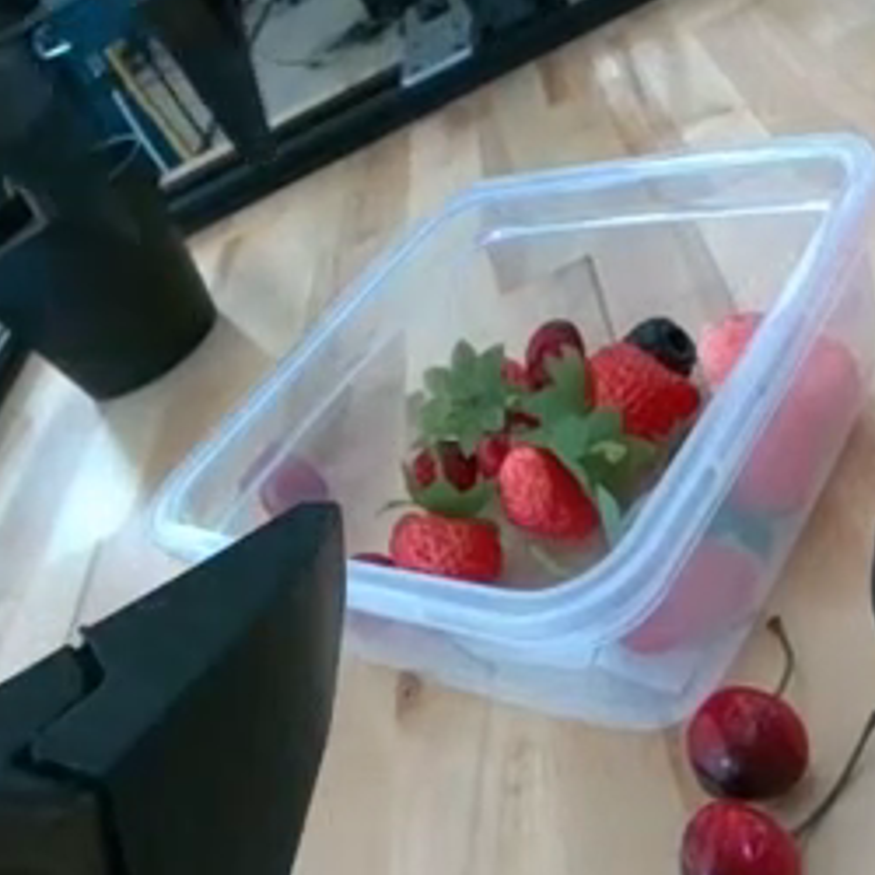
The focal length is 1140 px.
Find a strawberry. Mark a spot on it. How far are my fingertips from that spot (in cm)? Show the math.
Where the fingertips would meet: at (615, 550), depth ≈ 11.0 cm
Strawberry: at (442, 547), depth ≈ 30.7 cm
Ahead = object depth - fingertip depth = 30.7 - 11.0 = 19.7 cm
Right of the fingertips ≈ -2.8 cm
Down from the fingertips ≈ 3.4 cm
Distance = √(ahead² + right² + down²) = √(19.7² + (-2.8)² + 3.4²) = 20.2 cm
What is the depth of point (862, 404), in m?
0.314
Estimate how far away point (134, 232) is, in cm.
54.3
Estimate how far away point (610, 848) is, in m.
0.244
